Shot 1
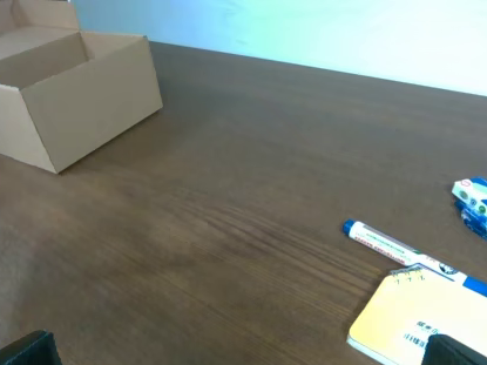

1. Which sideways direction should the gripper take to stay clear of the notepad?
left
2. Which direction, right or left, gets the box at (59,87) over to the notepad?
right
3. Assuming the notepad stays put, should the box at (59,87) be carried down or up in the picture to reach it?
down
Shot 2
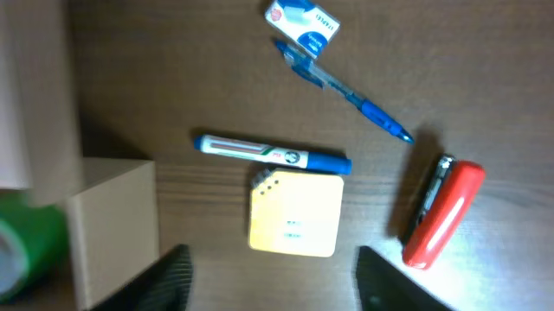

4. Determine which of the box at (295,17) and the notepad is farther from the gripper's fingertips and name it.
the box
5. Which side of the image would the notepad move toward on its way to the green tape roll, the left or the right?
left
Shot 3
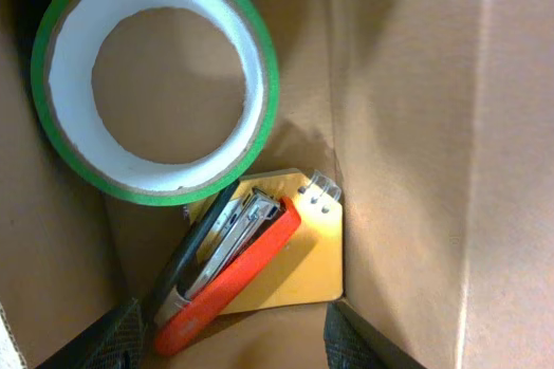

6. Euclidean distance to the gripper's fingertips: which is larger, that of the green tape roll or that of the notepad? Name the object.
the notepad
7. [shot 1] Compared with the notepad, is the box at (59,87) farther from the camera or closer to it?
farther
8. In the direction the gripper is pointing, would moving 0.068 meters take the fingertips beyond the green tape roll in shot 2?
no
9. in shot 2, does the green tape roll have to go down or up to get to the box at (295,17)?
up
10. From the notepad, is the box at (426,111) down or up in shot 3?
up
